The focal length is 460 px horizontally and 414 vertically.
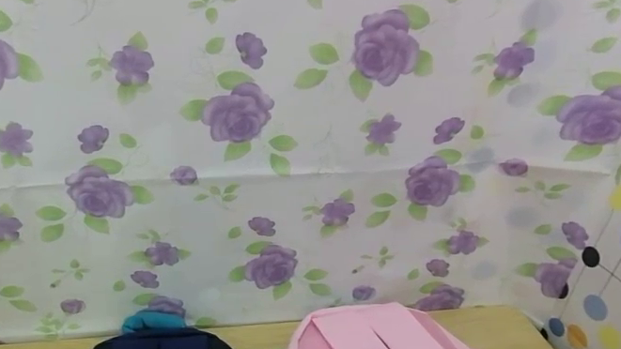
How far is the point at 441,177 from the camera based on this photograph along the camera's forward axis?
0.69 meters

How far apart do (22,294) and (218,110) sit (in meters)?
0.42

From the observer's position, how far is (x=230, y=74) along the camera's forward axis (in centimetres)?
56.1

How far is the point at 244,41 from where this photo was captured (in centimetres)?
54.8

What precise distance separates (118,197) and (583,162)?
2.047 ft

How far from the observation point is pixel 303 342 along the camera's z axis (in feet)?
2.06

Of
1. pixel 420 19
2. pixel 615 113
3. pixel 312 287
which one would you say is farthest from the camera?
pixel 312 287

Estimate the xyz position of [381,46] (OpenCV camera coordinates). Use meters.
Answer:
(0.079, -0.161, 0.581)

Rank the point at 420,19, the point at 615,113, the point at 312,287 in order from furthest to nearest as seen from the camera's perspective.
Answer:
1. the point at 312,287
2. the point at 615,113
3. the point at 420,19

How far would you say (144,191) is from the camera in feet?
1.95

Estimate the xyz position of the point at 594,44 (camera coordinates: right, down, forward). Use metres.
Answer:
(0.336, -0.168, 0.641)

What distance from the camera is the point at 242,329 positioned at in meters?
0.71

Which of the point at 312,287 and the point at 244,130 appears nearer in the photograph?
the point at 244,130

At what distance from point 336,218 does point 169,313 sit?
12.14 inches

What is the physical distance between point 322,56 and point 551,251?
0.48 metres

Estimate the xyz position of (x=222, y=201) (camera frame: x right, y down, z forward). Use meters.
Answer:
(-0.122, 0.040, 0.629)

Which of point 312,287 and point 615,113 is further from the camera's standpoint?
point 312,287

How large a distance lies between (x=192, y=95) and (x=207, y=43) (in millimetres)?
66

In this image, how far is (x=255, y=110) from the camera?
58.8cm

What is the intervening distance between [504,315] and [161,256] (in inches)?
22.45

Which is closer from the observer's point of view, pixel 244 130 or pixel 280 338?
pixel 244 130

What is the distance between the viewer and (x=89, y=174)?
56.8 centimetres

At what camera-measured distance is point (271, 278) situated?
705mm
